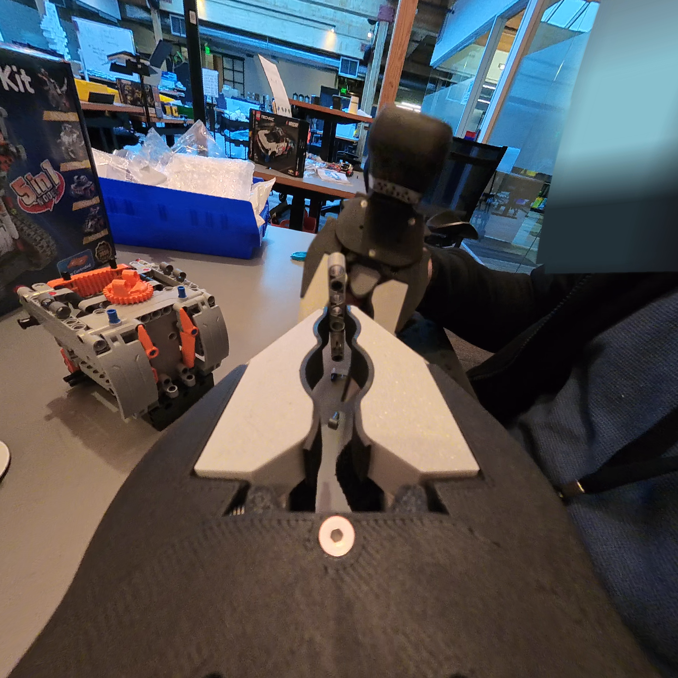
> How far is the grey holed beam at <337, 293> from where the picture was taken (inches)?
4.8 inches.
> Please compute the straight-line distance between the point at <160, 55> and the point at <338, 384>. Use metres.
approx 3.603 metres
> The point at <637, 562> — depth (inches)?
That's 6.8 inches.
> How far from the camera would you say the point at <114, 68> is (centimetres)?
Close to 226.4 centimetres.
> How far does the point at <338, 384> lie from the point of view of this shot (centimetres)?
Somewhere near 31.0 centimetres.
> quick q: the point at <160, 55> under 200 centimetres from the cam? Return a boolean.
false
